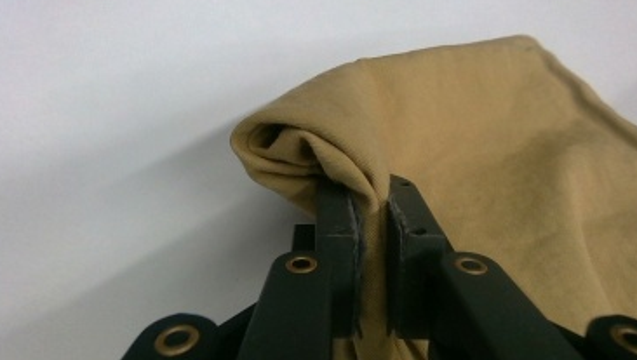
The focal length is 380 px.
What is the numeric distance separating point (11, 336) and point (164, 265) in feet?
0.139

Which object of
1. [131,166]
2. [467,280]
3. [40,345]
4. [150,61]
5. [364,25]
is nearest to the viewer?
[467,280]

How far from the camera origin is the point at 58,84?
142 millimetres

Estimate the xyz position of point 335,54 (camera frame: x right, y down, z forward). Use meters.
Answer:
(0.008, -0.060, 0.181)

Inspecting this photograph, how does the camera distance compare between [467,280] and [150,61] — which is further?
[150,61]

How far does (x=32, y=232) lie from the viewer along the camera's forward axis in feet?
0.391

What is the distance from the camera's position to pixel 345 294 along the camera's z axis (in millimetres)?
76

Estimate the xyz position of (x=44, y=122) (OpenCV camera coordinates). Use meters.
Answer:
(-0.097, -0.020, 0.135)

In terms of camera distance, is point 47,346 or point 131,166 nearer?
point 47,346

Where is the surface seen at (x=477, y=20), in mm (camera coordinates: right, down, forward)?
(94, -94, 219)

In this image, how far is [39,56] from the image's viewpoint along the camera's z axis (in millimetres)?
146

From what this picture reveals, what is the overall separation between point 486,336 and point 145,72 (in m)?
0.152

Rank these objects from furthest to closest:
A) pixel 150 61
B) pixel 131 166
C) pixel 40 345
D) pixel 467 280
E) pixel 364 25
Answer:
pixel 364 25 → pixel 150 61 → pixel 131 166 → pixel 40 345 → pixel 467 280

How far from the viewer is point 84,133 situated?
0.448 ft

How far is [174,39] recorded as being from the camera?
0.163m

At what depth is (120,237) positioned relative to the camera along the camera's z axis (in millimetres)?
124

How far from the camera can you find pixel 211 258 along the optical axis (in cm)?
12.8

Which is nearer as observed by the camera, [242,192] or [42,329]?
[42,329]

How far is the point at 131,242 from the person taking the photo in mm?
124

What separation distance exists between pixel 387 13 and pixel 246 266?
154 mm

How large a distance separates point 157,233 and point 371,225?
0.256 feet

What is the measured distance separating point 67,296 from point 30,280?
0.038 feet

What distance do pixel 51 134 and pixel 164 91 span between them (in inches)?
1.64
